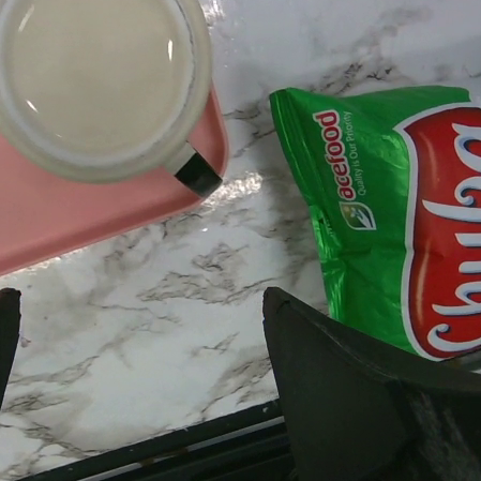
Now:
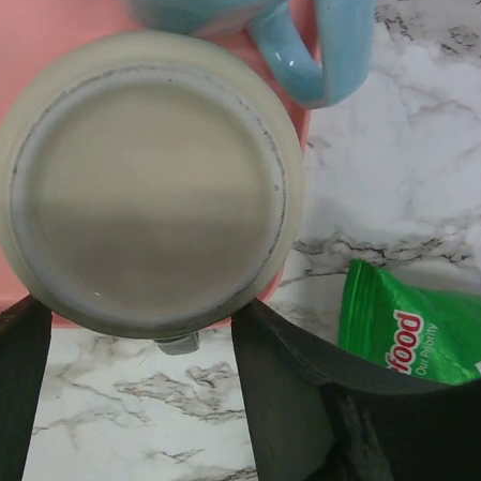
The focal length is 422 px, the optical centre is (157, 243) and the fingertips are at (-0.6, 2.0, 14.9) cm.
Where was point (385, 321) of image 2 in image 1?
[312, 129]
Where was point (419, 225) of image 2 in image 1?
[333, 57]
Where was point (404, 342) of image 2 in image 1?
[331, 137]
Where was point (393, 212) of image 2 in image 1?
[305, 54]
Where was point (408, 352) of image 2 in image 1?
[338, 145]
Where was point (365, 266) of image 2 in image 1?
[279, 92]
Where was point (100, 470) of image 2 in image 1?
[158, 382]
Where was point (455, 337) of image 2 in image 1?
[370, 116]
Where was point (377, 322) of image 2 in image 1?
[308, 134]
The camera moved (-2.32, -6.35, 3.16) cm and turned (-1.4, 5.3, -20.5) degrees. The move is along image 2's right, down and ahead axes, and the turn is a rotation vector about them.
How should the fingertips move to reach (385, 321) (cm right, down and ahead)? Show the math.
Match in image 1: (312, 129)
Lens distortion: small
Without the rotation = (312, 129) rotated by (1.4, -5.3, 20.5) degrees = (301, 175)
Shift in y = 175 − 321 = -146 px
Pixels from centre = 175 − 243 = -68 px
Depth = (focal length × move down − pixels from centre × move ahead) ÷ shift = (422 × (-6.35) − (-68) × 3.16) ÷ (-146) = (-2679.7 − (-214.88)) ÷ (-146) = -2464.82 ÷ (-146) = 16.9 cm
Right of the camera ≈ 9.3 cm
Down from the camera ≈ 3.2 cm
Offset = (right, down, depth) − fingertips = (9.3, 3.2, 16.9) − (-0.6, 2.0, 14.9) = (9.9, 1.2, 2.0) cm
Between the fingers? no
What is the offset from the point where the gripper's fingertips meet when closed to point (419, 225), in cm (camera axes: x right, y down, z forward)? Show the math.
Match in image 1: (333, 57)
Lens distortion: small
Without the rotation = (333, 57) rotated by (1.4, -5.3, 20.5) degrees = (344, 117)
Shift in y = 117 − 225 = -108 px
Pixels from centre = 117 − 243 = -126 px
Depth = (focal length × move down − pixels from centre × move ahead) ÷ shift = (422 × (-6.35) − (-126) × 3.16) ÷ (-108) = (-2679.7 − (-398.16)) ÷ (-108) = -2281.54 ÷ (-108) = 21.1 cm
Right of the camera ≈ 13.3 cm
Down from the camera ≈ -0.9 cm
Offset = (right, down, depth) − fingertips = (13.3, -0.9, 21.1) − (-0.6, 2.0, 14.9) = (13.9, -2.9, 6.2) cm
Between the fingers? no
